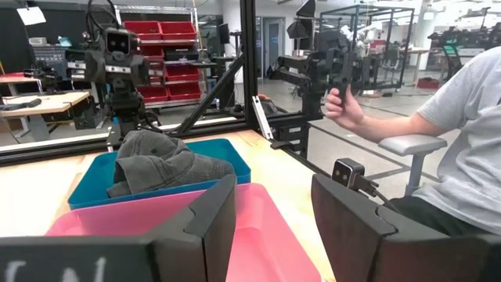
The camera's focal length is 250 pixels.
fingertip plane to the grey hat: 0.246 m
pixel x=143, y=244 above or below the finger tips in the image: below
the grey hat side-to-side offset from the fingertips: 0.152 m to the left
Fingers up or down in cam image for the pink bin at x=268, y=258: down
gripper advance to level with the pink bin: 0.154 m
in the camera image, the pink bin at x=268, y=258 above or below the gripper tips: below
